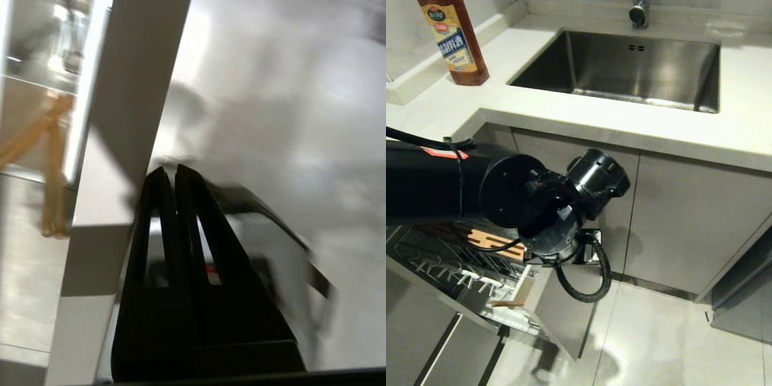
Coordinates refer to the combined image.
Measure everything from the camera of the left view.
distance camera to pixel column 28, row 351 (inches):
41.7
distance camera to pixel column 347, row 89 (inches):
33.8
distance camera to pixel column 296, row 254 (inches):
28.5
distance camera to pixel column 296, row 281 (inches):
29.3
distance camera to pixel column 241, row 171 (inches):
36.1
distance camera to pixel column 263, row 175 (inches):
36.5
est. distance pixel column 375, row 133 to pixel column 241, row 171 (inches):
13.3
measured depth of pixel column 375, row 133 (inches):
36.4
